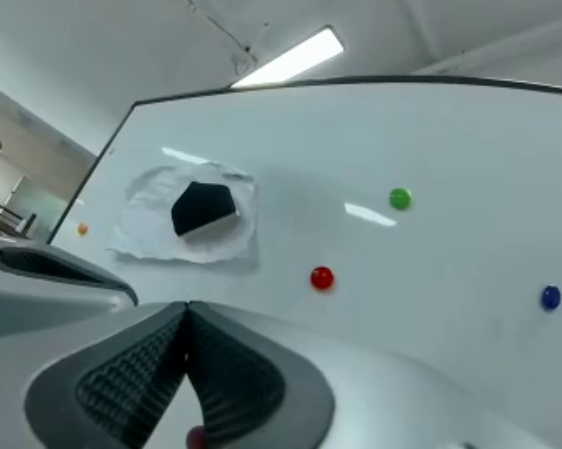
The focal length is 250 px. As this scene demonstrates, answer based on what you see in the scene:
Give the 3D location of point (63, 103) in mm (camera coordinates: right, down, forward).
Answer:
(-2349, -1320, 1896)

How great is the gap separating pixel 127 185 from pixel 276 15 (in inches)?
93.33

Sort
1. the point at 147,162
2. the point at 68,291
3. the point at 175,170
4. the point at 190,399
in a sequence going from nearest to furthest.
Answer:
the point at 68,291, the point at 190,399, the point at 175,170, the point at 147,162

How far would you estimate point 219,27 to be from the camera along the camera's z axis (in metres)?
1.664

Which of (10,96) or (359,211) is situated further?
(10,96)

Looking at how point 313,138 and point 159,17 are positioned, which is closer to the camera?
point 313,138

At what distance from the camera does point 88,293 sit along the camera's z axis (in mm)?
109

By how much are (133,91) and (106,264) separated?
272.5cm

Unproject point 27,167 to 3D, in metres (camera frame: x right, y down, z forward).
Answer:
(-4.630, -0.917, 3.091)

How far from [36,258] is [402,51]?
9.571ft

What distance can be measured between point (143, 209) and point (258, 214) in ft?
0.781

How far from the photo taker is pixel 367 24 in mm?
1949

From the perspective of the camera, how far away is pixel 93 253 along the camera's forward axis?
1.460 ft

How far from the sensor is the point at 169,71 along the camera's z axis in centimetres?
216.3

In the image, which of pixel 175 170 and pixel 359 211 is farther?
pixel 175 170

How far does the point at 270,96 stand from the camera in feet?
1.736

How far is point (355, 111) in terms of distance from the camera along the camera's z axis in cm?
46.1

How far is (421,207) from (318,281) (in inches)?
6.97

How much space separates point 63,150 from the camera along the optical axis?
290.8cm

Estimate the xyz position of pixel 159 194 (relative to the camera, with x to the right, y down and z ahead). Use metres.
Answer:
(-0.241, -0.057, 0.467)

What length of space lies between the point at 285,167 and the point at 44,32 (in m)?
2.978

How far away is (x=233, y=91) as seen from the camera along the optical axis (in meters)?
0.568

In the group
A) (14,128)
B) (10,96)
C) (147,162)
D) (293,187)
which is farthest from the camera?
(14,128)
